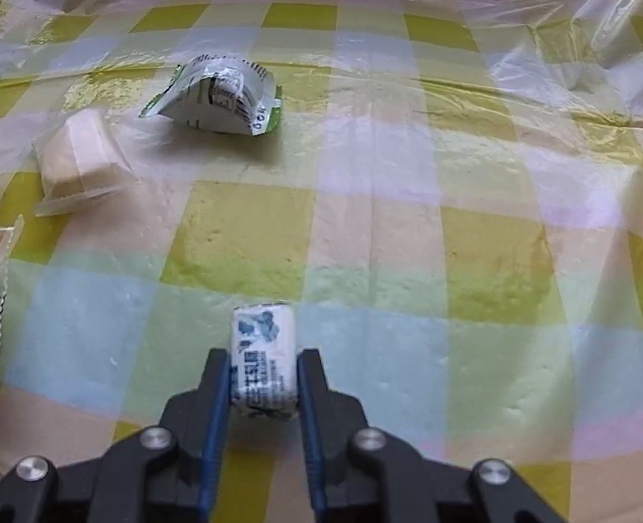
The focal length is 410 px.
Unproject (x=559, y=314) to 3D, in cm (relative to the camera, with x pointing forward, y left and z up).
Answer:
(15.2, -10.2, -2.2)

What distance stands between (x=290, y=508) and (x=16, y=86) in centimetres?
33.4

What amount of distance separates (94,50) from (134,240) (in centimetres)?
20.9

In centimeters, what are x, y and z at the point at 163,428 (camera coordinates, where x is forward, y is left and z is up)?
(7.7, 3.2, -3.6)

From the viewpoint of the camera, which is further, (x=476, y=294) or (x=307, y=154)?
(x=307, y=154)

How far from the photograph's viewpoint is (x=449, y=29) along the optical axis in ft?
0.94

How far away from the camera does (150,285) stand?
0.491ft

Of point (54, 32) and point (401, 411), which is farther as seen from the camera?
point (54, 32)

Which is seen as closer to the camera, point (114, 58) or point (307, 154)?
point (307, 154)

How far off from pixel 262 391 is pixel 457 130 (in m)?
0.17

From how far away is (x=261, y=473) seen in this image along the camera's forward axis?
0.12 meters

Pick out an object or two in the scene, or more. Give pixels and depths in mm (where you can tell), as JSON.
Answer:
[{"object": "crumpled green-and-white foil packet", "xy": [223, 100], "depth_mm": 181}, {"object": "clear wrapper", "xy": [80, 156]}, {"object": "small candy", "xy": [263, 360], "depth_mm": 113}]

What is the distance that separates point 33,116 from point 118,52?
0.274 feet

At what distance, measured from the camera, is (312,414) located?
3.55 inches

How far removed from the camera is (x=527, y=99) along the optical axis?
0.23 m

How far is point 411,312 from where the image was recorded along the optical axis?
150 millimetres

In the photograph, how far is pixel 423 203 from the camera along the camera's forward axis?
17.9 centimetres

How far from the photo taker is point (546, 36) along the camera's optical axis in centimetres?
27.3
